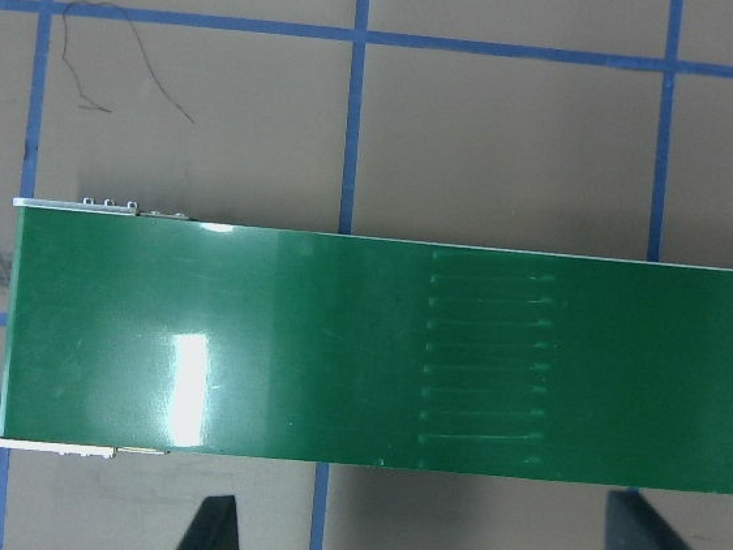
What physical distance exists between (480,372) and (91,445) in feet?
0.854

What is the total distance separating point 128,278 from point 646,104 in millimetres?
409

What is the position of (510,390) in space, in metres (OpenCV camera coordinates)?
(0.096, 0.077, 0.400)

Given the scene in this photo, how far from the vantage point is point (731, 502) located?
46.6cm

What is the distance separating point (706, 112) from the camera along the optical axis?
477mm

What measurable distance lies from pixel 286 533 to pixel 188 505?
0.255 feet

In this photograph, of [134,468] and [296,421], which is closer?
[296,421]

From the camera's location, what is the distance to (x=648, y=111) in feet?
1.563

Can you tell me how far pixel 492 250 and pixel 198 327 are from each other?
7.96 inches

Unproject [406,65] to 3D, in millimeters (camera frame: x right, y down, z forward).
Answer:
(31, -163, 474)

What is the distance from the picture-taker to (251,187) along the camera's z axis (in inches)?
18.40

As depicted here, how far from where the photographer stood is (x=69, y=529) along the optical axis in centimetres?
45.5

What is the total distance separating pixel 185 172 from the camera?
467mm

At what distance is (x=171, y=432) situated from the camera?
396mm

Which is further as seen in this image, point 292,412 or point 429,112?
point 429,112

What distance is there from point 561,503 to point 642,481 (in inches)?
3.32

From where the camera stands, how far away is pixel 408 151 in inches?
18.54

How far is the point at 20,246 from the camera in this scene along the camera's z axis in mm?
397

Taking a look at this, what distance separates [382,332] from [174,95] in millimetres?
247

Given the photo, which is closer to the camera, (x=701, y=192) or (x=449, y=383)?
(x=449, y=383)

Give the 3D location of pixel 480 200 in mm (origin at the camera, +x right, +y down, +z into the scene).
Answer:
(89, -58, 471)
